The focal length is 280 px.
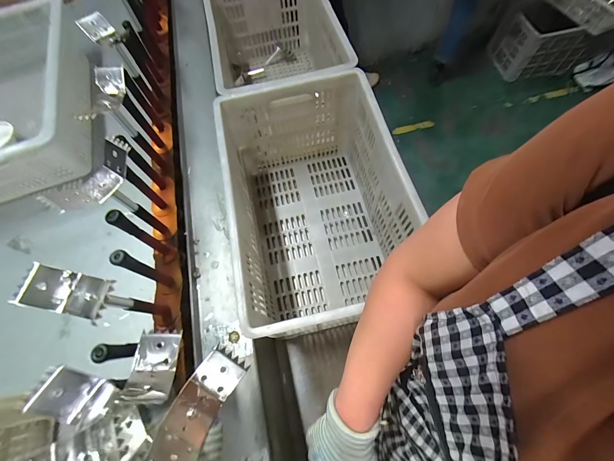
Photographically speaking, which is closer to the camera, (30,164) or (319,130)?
(30,164)

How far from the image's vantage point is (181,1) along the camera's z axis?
733 mm

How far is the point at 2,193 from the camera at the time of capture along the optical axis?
54.6 cm

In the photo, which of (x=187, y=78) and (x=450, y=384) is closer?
(x=450, y=384)

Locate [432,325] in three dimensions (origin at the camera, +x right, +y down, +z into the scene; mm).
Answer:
(124, 94, 276)

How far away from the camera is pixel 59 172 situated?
563 millimetres

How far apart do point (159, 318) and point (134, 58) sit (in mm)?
493

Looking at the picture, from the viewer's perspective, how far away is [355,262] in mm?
664

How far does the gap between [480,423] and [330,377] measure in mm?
407

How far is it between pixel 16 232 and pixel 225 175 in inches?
17.55

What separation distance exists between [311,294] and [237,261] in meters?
0.274

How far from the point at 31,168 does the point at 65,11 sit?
0.392m

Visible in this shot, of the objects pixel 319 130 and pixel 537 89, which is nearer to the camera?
pixel 319 130

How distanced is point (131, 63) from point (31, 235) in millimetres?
384

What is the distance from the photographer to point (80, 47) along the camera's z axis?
65.2 centimetres

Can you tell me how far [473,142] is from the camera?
1.456m

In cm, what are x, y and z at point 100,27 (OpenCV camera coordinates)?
(-35.2, -34.6, 47.6)

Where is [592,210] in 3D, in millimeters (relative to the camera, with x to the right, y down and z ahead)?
(168, -12, 164)

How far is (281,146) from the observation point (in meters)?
0.717

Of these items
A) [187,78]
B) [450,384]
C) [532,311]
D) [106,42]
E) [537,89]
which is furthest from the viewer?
[537,89]

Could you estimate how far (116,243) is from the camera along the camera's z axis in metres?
0.553

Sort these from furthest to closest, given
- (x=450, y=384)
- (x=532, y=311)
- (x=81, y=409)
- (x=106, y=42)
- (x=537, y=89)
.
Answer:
(x=537, y=89) > (x=106, y=42) > (x=81, y=409) > (x=450, y=384) > (x=532, y=311)

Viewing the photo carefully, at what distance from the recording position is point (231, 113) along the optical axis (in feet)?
1.922
